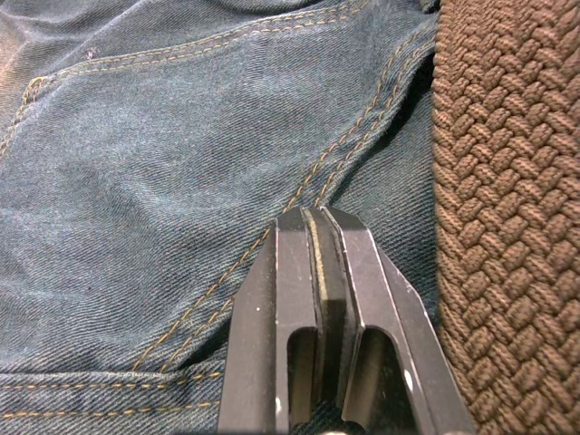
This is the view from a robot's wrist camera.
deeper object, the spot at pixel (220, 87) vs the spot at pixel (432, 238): the spot at pixel (220, 87)
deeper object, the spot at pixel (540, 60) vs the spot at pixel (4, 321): the spot at pixel (4, 321)
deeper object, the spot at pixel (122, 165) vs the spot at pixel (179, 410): the spot at pixel (122, 165)
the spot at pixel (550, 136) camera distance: 7 cm
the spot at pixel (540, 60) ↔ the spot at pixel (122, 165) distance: 13 cm
